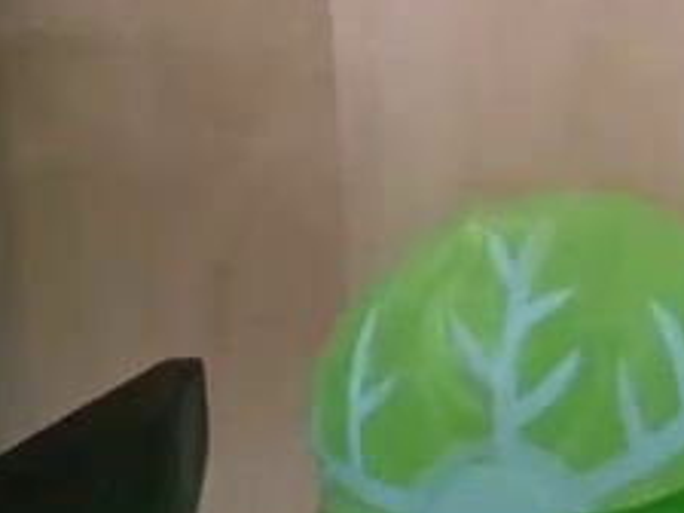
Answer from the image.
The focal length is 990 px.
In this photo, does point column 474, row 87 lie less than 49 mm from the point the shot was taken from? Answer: no
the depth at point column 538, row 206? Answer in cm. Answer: 9.2
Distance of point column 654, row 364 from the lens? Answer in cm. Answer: 8.4
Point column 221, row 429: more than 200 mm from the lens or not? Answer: no
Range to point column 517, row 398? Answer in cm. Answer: 8.5
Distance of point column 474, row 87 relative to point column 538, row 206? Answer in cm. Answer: 2.8
